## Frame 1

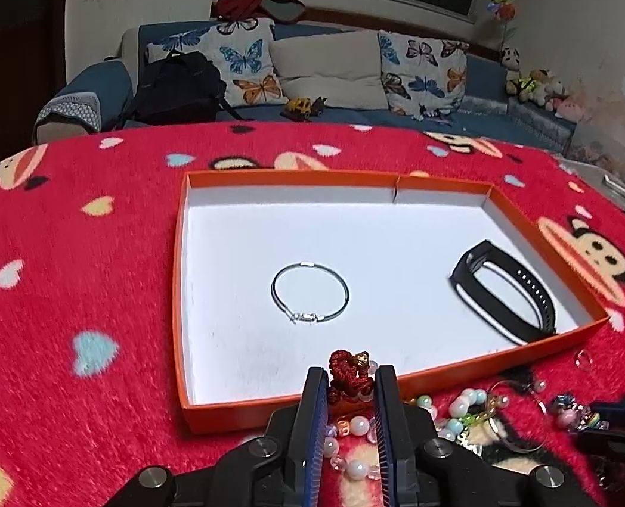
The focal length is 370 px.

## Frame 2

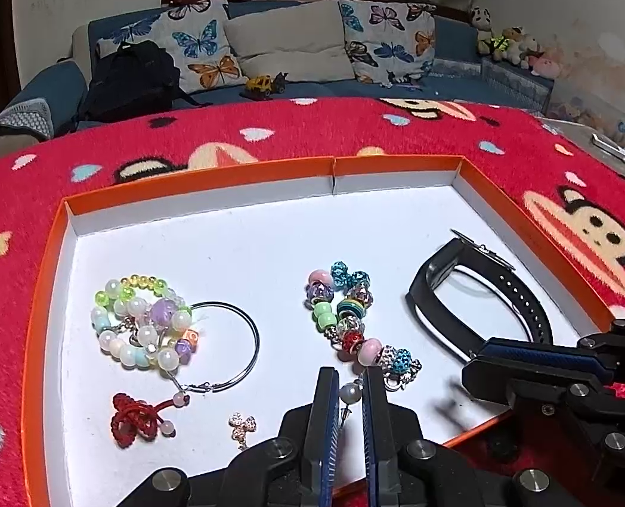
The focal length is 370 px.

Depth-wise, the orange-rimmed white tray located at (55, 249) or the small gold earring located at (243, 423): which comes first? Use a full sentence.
Between the orange-rimmed white tray located at (55, 249) and the small gold earring located at (243, 423), the one more in the foreground is the small gold earring.

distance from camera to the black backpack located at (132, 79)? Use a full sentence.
The distance from the camera to the black backpack located at (132, 79) is 43.8 in.

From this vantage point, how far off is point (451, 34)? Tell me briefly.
The depth at point (451, 34) is 73.3 in.

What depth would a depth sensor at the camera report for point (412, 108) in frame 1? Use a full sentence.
The picture puts point (412, 108) in frame 1 at a depth of 69.1 in.

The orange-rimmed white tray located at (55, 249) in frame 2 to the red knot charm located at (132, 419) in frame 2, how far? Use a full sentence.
Going straight from the orange-rimmed white tray located at (55, 249) in frame 2 to the red knot charm located at (132, 419) in frame 2 covers 4.4 in.

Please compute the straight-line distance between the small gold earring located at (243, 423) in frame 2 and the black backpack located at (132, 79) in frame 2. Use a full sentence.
The straight-line distance between the small gold earring located at (243, 423) in frame 2 and the black backpack located at (132, 79) in frame 2 is 53.7 in.

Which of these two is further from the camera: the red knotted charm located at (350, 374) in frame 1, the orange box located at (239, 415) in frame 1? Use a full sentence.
Comparing the red knotted charm located at (350, 374) in frame 1 with the orange box located at (239, 415) in frame 1, the object at greater depth is the orange box.

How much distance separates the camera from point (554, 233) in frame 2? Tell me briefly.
Point (554, 233) in frame 2 is at a depth of 10.7 in.

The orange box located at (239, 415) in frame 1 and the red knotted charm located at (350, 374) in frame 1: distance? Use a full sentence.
The real-world distance between the orange box located at (239, 415) in frame 1 and the red knotted charm located at (350, 374) in frame 1 is approximately 2.4 in.

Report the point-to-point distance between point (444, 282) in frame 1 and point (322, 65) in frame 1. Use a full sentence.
The distance separating point (444, 282) in frame 1 and point (322, 65) in frame 1 is roughly 65.5 in.

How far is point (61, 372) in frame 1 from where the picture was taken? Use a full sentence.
The estimated depth of point (61, 372) in frame 1 from the camera is 6.4 in.

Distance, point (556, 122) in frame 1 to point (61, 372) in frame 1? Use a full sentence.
The estimated distance from point (61, 372) in frame 1 to point (556, 122) in frame 1 is 92.7 in.

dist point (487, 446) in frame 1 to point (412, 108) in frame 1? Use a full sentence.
distance from point (487, 446) in frame 1 to point (412, 108) in frame 1 is roughly 73.3 in

